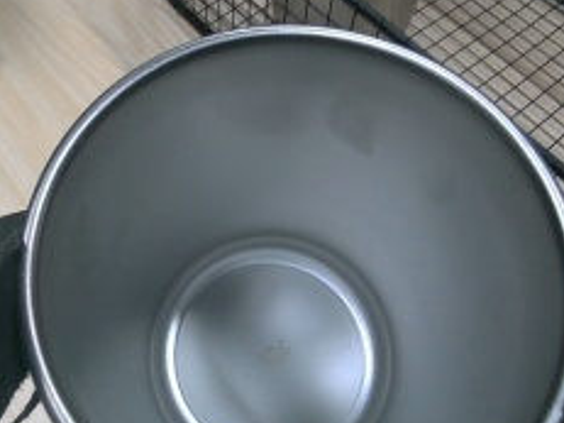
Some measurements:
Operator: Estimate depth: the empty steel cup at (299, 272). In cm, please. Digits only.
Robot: 12.4
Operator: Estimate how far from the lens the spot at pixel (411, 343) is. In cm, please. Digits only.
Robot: 10.7
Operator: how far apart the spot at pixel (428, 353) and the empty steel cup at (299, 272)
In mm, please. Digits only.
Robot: 34
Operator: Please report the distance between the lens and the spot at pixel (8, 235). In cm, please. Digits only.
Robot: 7.6
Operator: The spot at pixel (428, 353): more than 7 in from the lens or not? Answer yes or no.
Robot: No
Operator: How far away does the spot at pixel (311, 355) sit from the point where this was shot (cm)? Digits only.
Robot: 11.6
